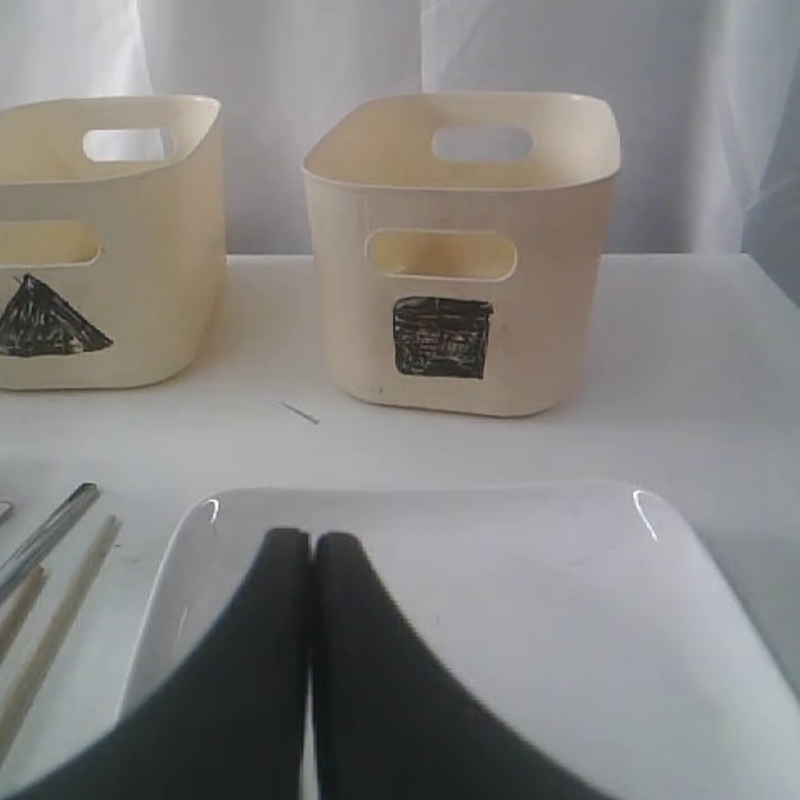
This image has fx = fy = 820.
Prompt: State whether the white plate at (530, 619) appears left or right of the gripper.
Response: Right

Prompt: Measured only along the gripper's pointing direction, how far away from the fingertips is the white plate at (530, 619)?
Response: 20 cm

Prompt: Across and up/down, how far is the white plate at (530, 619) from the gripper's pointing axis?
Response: Right: 10 cm, down: 16 cm

